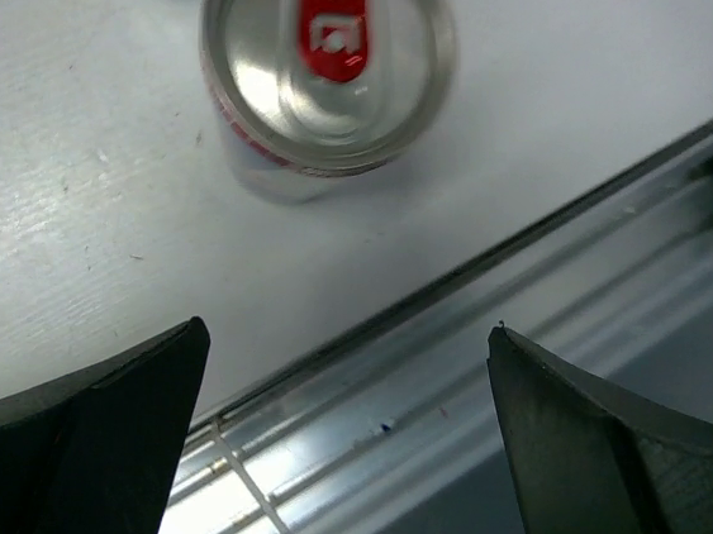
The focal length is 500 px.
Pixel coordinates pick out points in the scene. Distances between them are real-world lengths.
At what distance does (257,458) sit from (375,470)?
2.38 inches

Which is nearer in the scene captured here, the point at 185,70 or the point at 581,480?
the point at 581,480

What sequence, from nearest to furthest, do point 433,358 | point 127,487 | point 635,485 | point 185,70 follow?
point 635,485
point 127,487
point 185,70
point 433,358

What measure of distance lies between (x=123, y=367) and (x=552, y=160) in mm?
237

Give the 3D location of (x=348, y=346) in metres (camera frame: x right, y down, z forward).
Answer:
(-0.004, 0.039, 0.247)

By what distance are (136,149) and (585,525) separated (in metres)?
0.21

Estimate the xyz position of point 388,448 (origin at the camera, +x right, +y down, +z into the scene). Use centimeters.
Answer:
(1.6, 9.4, 25.3)

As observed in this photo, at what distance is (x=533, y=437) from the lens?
0.11 m

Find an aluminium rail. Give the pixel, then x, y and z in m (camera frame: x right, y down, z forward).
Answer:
[469,389], at (0.060, 0.065, 0.262)

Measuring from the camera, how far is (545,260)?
266 millimetres

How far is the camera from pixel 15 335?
21.3 cm

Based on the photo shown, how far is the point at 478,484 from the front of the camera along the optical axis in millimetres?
267

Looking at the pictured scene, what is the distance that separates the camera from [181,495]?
0.23m

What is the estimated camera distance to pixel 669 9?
0.27 m

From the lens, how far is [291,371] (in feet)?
0.79

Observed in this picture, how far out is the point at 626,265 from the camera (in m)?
0.28

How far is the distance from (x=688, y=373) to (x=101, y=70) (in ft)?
1.17

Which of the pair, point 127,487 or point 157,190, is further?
point 157,190
